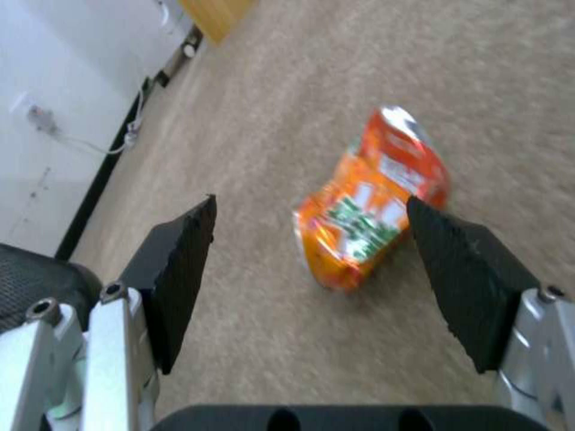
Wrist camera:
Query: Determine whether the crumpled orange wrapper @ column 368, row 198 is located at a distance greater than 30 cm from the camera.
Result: no
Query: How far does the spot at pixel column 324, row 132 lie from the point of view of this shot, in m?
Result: 0.324 m
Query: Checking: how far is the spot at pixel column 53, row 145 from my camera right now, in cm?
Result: 123.6 cm
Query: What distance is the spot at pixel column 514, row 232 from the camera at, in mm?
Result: 162 mm
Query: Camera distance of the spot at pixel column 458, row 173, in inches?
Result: 7.8 in
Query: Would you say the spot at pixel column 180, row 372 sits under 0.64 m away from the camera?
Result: yes
